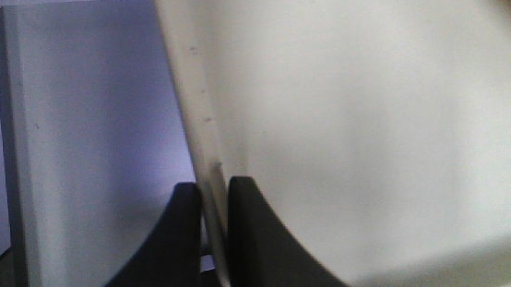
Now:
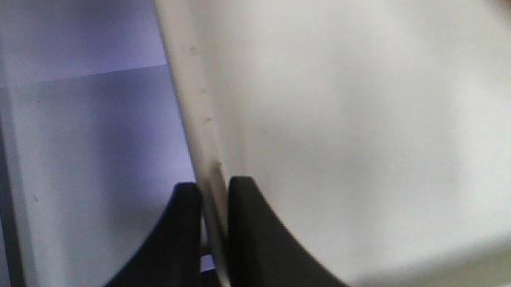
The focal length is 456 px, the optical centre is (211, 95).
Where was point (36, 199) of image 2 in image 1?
[38, 124]
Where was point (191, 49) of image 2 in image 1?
moved
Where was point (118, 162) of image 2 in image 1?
[120, 95]
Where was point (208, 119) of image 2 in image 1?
moved
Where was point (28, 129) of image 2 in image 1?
[34, 54]
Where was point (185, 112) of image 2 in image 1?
moved
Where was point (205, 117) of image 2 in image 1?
moved
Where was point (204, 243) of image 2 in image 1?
on the gripper
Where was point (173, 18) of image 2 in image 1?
moved
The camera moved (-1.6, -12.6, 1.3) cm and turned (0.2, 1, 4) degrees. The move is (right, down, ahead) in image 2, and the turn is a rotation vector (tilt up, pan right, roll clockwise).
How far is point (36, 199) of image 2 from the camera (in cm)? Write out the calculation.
Match in image 1: (38, 124)
Lens distortion: small
Corrected for the turn = (38, 124) rotated by (-0.2, -1, -4) degrees = (31, 138)
Shift in y = 138 - 199 = -61 px
Pixels from centre = 138 - 95 = 43 px
Depth = (focal length * move down - pixels from centre * move ahead) / shift = (456 * (-12.6) - 43 * 1.3) / (-61) = (-5745.6 - 55.9) / (-61) = -5801.5 / (-61) = 95.1 cm
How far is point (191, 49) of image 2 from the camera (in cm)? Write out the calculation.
Match in image 1: it moved, so can't triangulate
Depth by eye: about 12.2 cm
